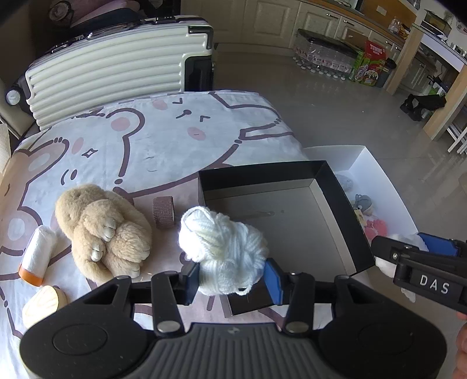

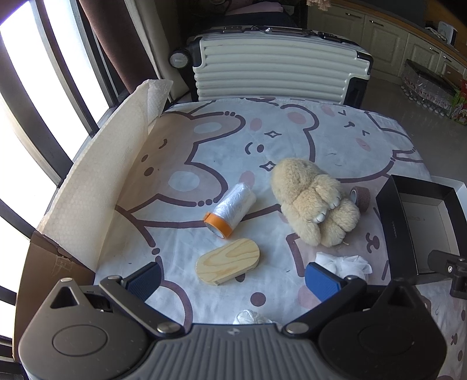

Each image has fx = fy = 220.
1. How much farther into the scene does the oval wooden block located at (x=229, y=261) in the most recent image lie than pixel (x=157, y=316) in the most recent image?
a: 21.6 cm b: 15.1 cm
a: 21.6 cm
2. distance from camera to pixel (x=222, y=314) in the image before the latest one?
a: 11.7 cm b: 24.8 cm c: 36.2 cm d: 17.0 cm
b: 24.8 cm
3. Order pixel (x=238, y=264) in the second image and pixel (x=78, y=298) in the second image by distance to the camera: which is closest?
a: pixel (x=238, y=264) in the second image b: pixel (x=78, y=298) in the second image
b: pixel (x=78, y=298) in the second image
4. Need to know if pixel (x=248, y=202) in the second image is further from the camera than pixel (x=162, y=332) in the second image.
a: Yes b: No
a: Yes
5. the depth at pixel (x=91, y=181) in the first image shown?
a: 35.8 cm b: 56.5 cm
a: 35.8 cm
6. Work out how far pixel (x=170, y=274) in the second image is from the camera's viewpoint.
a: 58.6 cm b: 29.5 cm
b: 29.5 cm
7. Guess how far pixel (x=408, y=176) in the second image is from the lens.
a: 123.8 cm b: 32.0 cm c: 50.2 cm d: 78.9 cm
b: 32.0 cm
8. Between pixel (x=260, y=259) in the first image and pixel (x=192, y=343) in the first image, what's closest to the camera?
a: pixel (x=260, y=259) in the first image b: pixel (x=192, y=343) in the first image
b: pixel (x=192, y=343) in the first image
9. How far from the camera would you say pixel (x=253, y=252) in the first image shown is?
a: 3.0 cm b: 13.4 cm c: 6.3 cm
b: 13.4 cm
